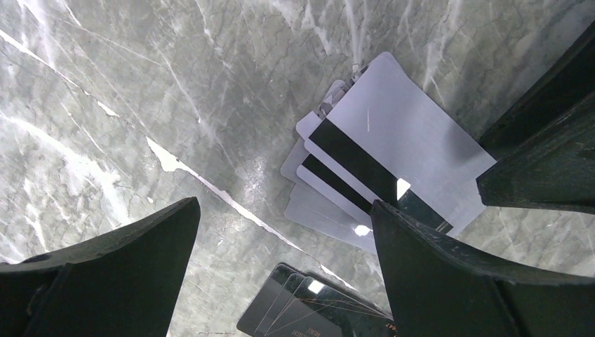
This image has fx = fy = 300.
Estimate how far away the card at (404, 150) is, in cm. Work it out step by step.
Real size ≈ 8.9 cm
Opposite edges: (343, 97), (477, 215)
Size in pixels = √((477 − 343)² + (215 − 97)²) = 179 px
Distance = focal length × real size / size in pixels = 300 × 8.9 / 179 = 14.9 cm
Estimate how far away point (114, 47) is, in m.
0.142
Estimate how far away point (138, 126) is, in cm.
15.3
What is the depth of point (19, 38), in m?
0.144
